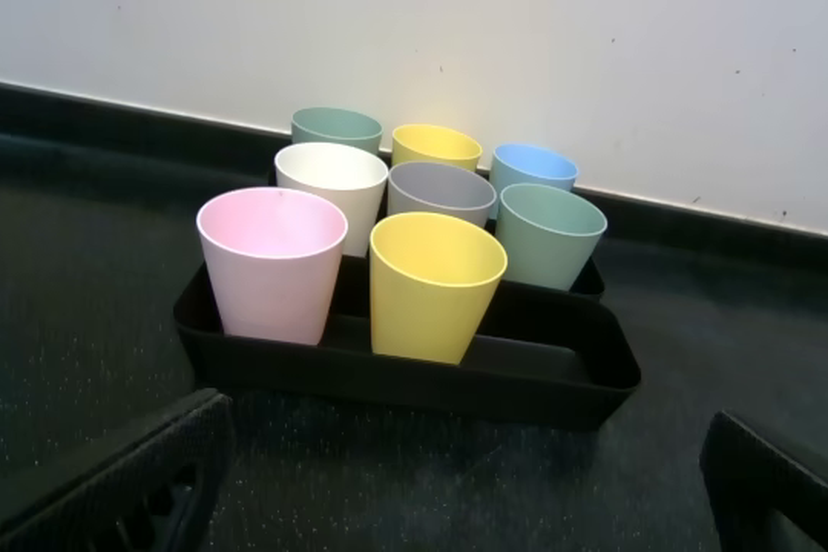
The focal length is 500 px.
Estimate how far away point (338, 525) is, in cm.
22.4
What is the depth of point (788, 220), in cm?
55.9
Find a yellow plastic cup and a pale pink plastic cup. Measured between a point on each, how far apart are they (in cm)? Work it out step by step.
Yellow plastic cup: at (437, 255), depth ≈ 31.1 cm
Pale pink plastic cup: at (273, 229), depth ≈ 29.6 cm
Difference across the image ≈ 9.9 cm
Depth difference = 31.1 - 29.6 = 1.5 cm
Straight-line distance = √(difference across the image² + depth difference²) = √(9.9² + 1.5²) = 10.0 cm
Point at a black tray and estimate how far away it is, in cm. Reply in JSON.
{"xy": [563, 385], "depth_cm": 27.3}
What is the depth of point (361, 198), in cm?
32.8
